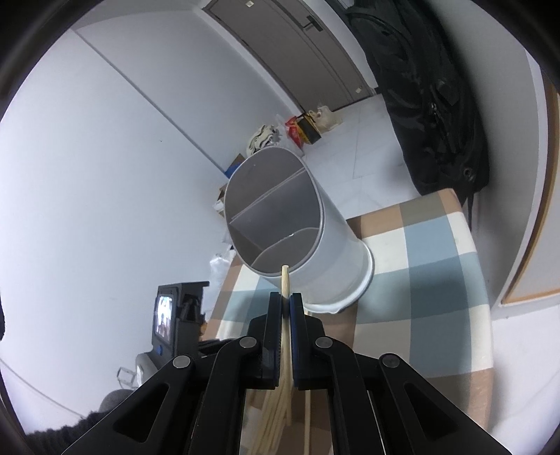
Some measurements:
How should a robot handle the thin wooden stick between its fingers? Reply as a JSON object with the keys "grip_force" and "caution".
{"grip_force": "gentle", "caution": "it is thin and could snap, so avoid bending it or knocking its tip"}
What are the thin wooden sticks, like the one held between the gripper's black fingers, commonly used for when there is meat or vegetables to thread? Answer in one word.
Skewering
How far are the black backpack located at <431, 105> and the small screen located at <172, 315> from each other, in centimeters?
38.7 cm
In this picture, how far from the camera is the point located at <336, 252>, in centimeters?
19.6 cm
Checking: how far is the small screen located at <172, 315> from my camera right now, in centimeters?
16.4 cm
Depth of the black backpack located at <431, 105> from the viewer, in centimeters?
19.5 cm
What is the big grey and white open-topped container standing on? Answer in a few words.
On a checked cloth or mat
